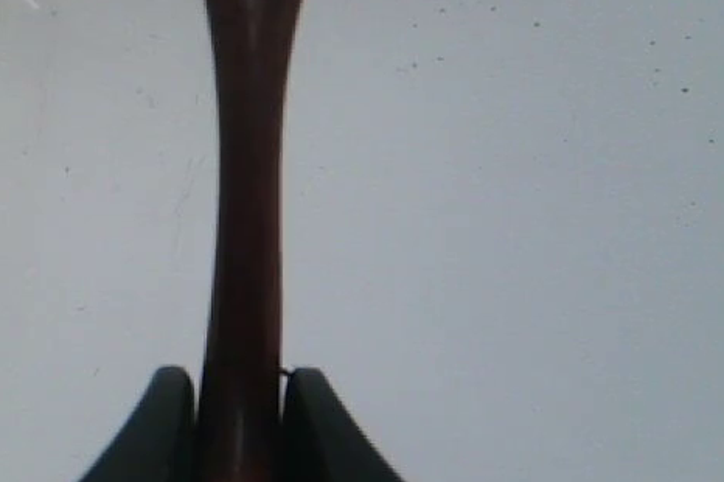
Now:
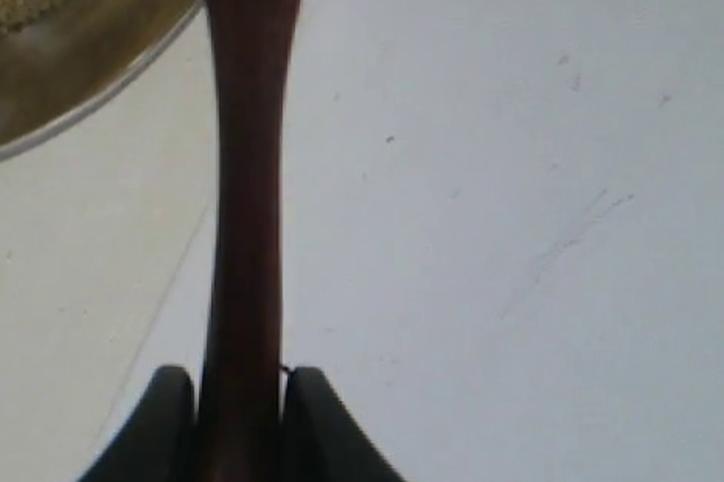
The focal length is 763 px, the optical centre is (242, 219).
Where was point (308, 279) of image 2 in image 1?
[55, 281]
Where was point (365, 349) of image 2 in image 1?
[107, 312]
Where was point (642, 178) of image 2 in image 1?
[204, 149]
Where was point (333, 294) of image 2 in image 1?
[74, 285]
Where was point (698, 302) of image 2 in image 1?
hidden
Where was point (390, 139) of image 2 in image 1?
[67, 171]
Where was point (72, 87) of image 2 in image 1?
out of view
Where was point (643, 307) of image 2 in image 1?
hidden
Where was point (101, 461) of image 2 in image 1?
on the gripper
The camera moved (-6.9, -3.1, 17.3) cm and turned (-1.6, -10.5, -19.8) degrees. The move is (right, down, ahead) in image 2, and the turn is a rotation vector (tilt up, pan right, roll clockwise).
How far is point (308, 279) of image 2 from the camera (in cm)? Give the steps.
Same point in image 1: (55, 281)
Lens distortion: small
Corrected for the turn = (55, 281) rotated by (1.6, 10.5, 19.8) degrees = (190, 217)
Parallax in x = 190 - 308 = -118 px
Pixels from centre = 190 - 242 = -52 px
Depth = (focal length * move right - pixels from centre * move ahead) / parallax = (763 * (-6.9) - (-52) * 17.3) / (-118) = (-5264.7 - (-899.6)) / (-118) = -4365.1 / (-118) = 37.0 cm
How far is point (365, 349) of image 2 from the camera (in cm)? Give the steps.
Same point in image 1: (107, 312)
Lens distortion: small
Corrected for the turn = (107, 312) rotated by (1.6, 10.5, 19.8) degrees = (226, 263)
Parallax in x = 226 - 365 = -139 px
Pixels from centre = 226 - 242 = -16 px
Depth = (focal length * move right - pixels from centre * move ahead) / parallax = (763 * (-6.9) - (-16) * 17.3) / (-139) = (-5264.7 - (-276.8)) / (-139) = -4987.9 / (-139) = 35.9 cm
